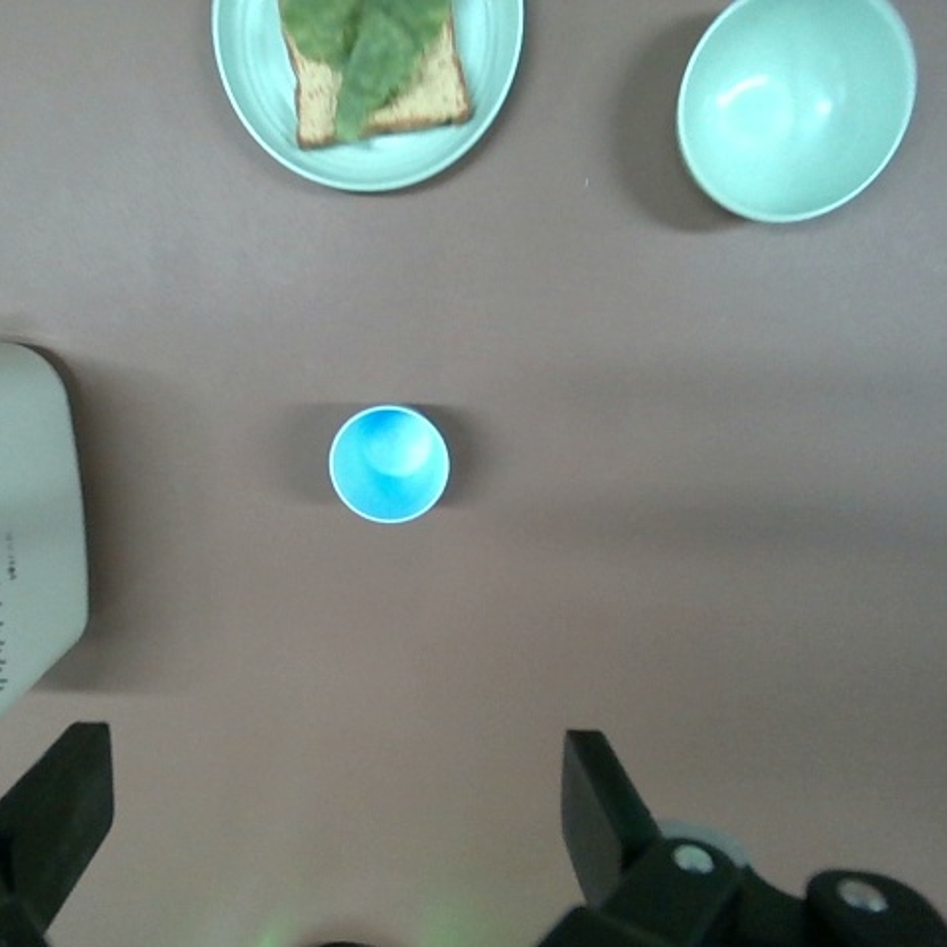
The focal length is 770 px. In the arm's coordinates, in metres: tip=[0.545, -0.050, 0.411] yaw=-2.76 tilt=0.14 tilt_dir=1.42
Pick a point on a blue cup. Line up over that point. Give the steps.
Blue cup: pixel (387, 454)
Spot straight below the gripper: (412, 450)
Error right in the image ≈ -0.019 m
Error up in the image ≈ -0.003 m
Image right, in the arm's axes = (cos(yaw), sin(yaw)) = (cos(-2.76), sin(-2.76)) = (-0.928, -0.372)
Image up, in the arm's axes = (-sin(yaw), cos(yaw)) = (0.372, -0.928)
Move = error right × image right + error up × image up = -0.019 × (-0.928, -0.372) + (-0.003) × (0.372, -0.928) = (0.017, 0.010) m
New position = tip + move = (0.545, -0.050) + (0.017, 0.010) = (0.562, -0.040) m
Distance to move = √(0.017² + 0.010²) = 0.01972 m
Lined up to begin with (within 0.02 m)? 0.01972 < 0.02, so yes
